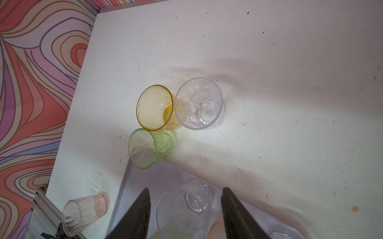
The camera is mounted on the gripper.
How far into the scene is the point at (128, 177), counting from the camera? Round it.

0.36 m

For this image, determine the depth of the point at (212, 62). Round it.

0.32 m

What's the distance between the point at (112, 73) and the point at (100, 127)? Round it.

0.17 m

